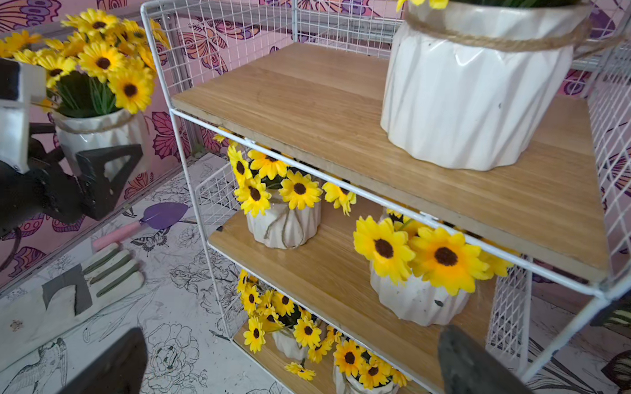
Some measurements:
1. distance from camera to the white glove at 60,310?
About 53.2 centimetres
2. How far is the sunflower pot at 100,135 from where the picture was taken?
About 29.1 centimetres
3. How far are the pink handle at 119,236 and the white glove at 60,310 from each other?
About 16.8 centimetres
